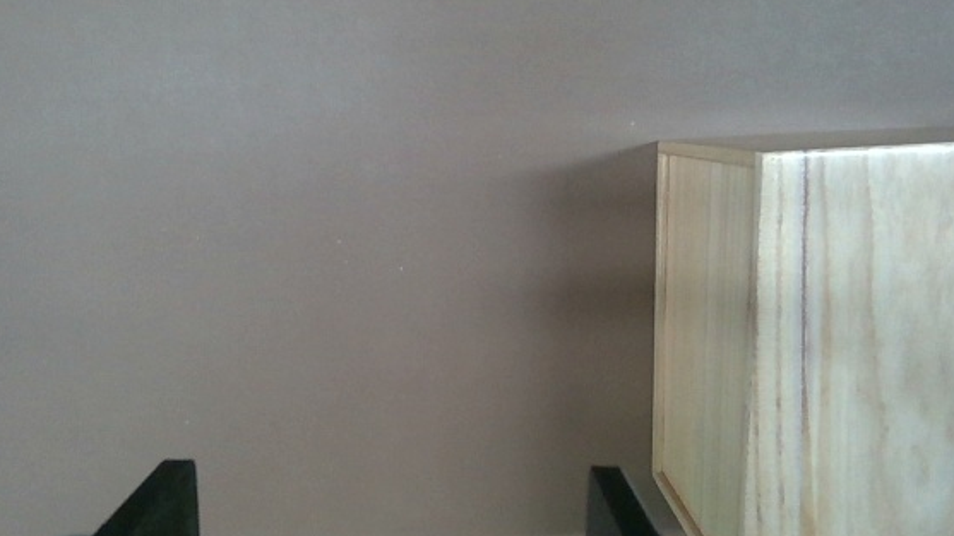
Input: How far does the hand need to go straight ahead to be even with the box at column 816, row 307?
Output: 27.3 cm.
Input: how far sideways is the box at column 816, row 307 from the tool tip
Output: 26.1 cm right.
